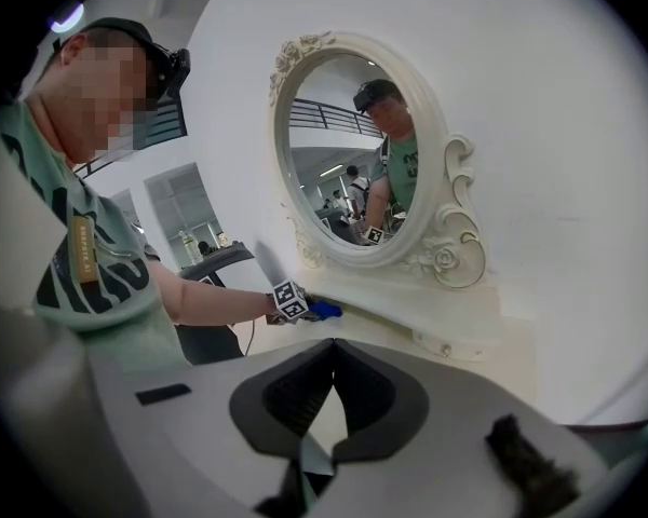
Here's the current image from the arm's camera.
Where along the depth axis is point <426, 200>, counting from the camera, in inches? about 11.0 inches
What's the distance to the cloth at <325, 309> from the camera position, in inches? about 21.2 inches
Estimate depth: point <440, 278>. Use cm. about 33.3 centimeters
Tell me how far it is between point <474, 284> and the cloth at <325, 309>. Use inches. about 17.0 inches
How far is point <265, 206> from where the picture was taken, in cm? about 83.4 centimeters
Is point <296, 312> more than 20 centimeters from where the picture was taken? yes
